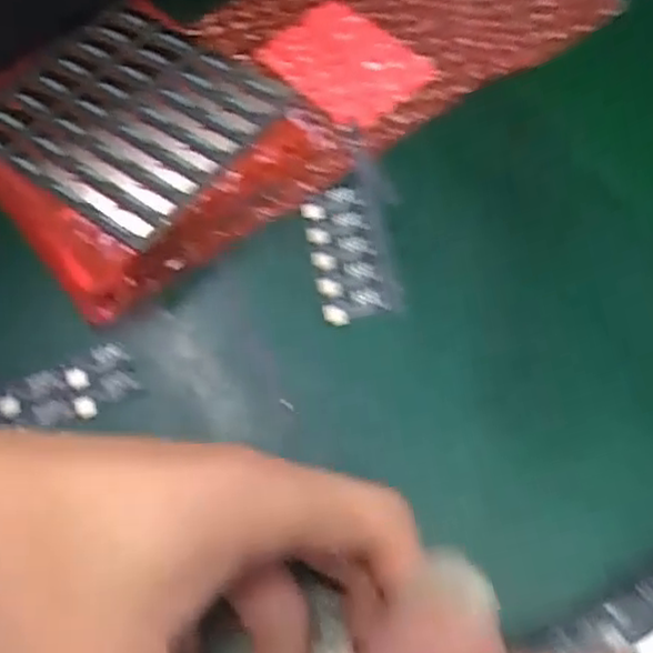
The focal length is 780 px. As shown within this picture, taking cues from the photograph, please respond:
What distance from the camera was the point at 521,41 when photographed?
373 millimetres

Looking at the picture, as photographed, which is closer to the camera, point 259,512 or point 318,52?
point 259,512

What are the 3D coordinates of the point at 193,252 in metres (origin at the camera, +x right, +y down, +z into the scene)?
(-0.054, -0.030, 0.317)

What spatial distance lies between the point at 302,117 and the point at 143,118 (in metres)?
0.068

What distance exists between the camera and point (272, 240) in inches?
12.47

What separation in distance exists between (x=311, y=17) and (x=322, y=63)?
0.036m

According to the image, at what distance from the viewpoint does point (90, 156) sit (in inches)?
12.53

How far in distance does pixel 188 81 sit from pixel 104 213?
75 mm

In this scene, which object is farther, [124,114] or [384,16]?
[384,16]

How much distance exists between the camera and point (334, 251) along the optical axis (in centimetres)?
31.4

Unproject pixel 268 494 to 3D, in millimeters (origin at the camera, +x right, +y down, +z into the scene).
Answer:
(-15, 43, 207)

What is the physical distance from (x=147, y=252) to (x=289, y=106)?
0.094m

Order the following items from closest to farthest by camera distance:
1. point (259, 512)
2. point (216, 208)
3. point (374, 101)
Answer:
point (259, 512) < point (216, 208) < point (374, 101)

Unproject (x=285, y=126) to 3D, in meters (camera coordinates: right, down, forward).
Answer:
(-0.017, -0.085, 0.327)

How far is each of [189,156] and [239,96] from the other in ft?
0.127

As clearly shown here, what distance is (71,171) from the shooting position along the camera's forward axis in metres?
0.315

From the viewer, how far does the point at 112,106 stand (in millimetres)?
334

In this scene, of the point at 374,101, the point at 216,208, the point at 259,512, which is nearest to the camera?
the point at 259,512

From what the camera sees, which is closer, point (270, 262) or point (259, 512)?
point (259, 512)

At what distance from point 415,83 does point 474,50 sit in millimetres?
39

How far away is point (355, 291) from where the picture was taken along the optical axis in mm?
304

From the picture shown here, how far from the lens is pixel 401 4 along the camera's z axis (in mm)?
374

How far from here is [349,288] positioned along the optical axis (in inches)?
12.04
